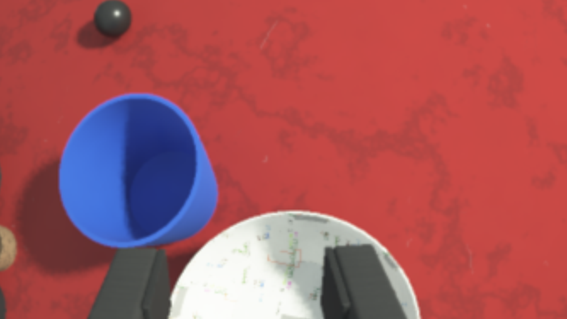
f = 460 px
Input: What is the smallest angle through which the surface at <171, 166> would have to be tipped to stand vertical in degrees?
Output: Around 90°.
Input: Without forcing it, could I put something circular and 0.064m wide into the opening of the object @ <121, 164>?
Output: Yes.
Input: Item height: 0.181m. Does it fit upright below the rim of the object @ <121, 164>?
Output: No.
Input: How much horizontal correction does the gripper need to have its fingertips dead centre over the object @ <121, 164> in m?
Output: Around 0.136m.
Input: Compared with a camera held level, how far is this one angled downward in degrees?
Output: Around 73°.
